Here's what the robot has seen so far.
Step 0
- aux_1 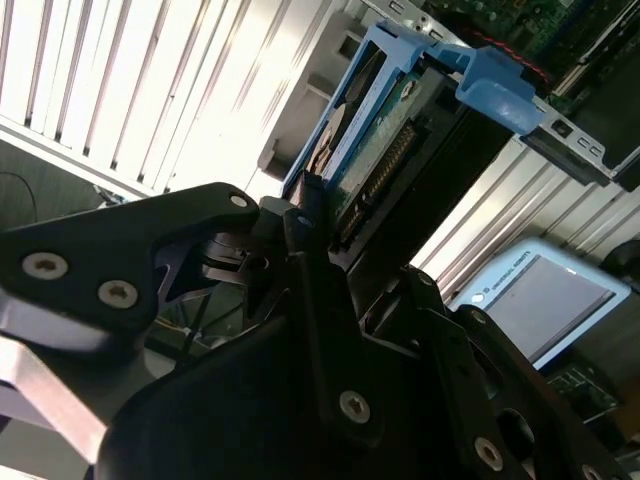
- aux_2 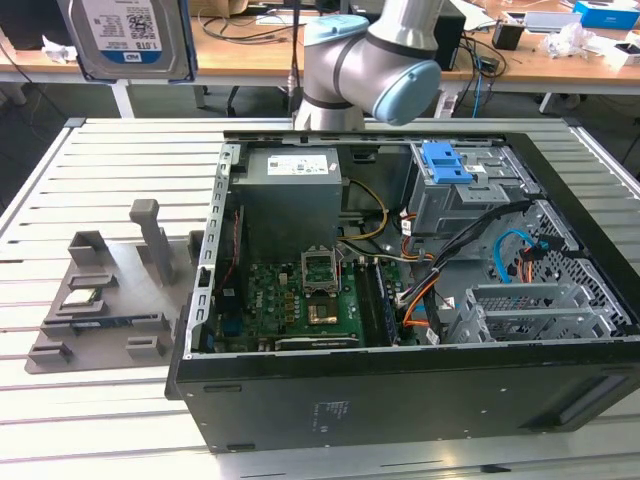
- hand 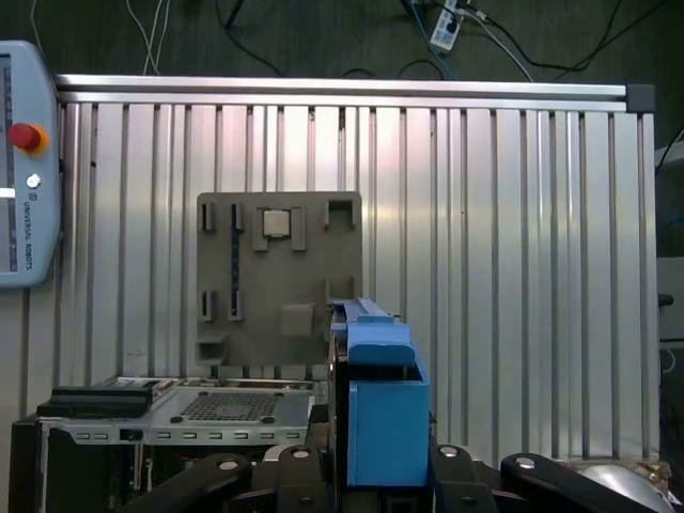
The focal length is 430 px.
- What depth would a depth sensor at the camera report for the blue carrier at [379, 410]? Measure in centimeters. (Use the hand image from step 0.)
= 11.0
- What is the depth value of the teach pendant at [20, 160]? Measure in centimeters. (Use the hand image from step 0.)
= 49.9
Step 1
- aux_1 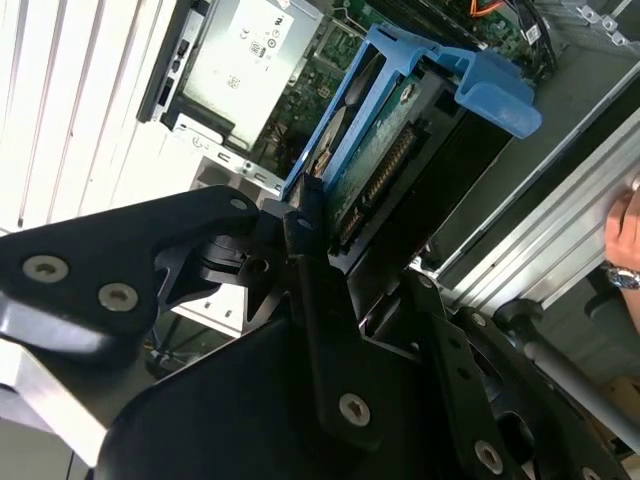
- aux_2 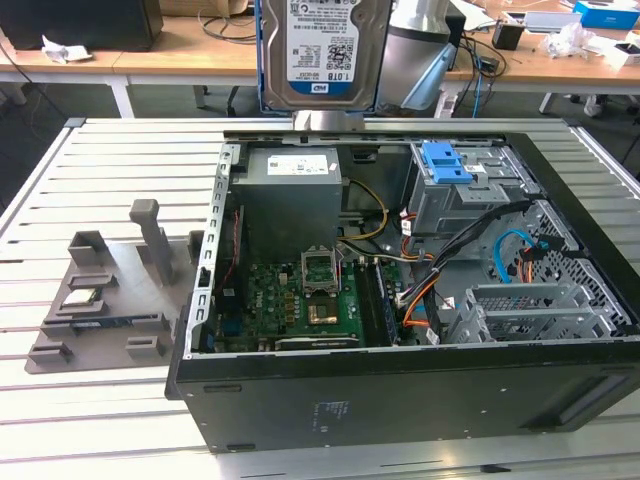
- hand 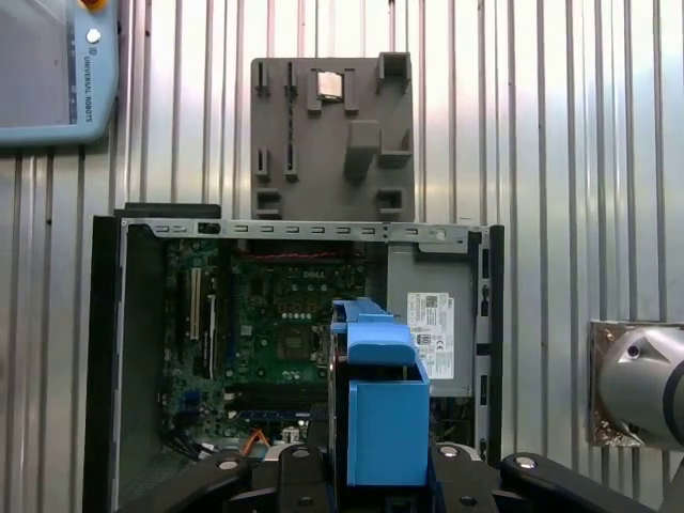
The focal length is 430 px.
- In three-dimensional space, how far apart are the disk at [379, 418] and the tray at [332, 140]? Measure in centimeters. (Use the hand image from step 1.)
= 47.4
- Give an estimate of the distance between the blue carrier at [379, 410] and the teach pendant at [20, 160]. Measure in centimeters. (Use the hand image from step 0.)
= 57.3
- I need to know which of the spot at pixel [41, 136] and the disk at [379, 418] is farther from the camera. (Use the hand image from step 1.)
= spot at pixel [41, 136]
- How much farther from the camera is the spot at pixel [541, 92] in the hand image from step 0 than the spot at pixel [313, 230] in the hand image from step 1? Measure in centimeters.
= 18.9
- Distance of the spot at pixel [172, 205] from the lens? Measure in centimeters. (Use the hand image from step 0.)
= 54.2
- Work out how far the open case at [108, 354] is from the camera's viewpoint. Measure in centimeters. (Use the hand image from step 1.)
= 36.3
